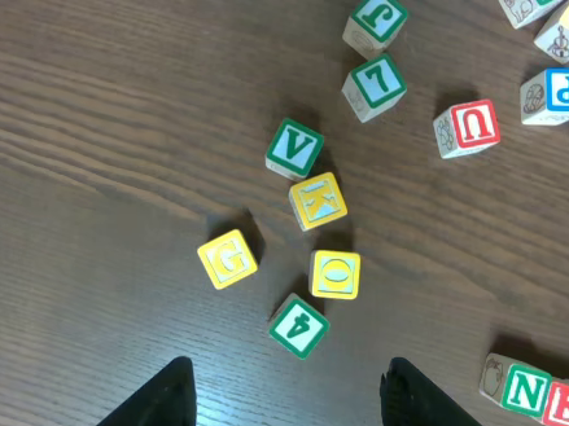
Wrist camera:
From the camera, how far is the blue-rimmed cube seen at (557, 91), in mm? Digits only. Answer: 284
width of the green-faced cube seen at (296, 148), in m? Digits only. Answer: 0.030
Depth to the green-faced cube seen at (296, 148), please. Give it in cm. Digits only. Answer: 27.5
